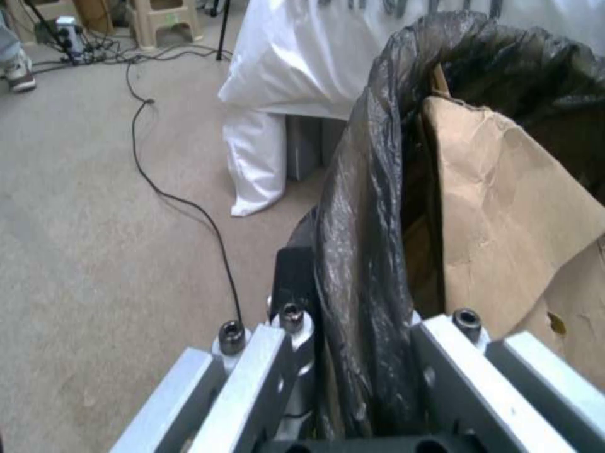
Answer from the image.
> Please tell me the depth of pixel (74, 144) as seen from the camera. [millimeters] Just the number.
1094
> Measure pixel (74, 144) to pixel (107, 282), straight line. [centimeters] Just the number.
62.8
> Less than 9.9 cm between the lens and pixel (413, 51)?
No
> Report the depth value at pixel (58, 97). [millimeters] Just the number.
1352
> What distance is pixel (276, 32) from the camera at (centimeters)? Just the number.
70.8
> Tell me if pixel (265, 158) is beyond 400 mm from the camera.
Yes
